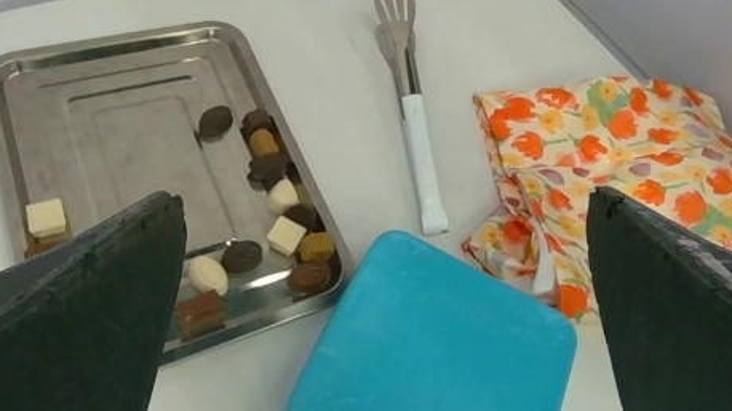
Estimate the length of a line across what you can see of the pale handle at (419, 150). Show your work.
Actual size ≈ 14.1 cm
Edge pixels: (408, 97), (436, 233)
Apparent size = √((436 - 408)² + (233 - 97)²) = 139 px
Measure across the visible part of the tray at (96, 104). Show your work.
Actual size ≈ 25.6 cm
Edge pixels: (11, 235), (292, 136)
Apparent size = √((292 - 11)² + (235 - 136)²) = 298 px
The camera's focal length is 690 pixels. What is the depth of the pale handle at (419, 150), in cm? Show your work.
Distance from the camera = focal length · actual size / apparent size = 690 · 14.1 / 139 = 70.0 cm
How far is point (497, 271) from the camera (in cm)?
62.9
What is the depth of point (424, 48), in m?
0.823
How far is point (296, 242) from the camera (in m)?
0.604
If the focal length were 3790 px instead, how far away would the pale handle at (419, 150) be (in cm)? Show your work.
Distance from the camera = focal length · actual size / apparent size = 3790 · 14.1 / 139 = 384.5 cm
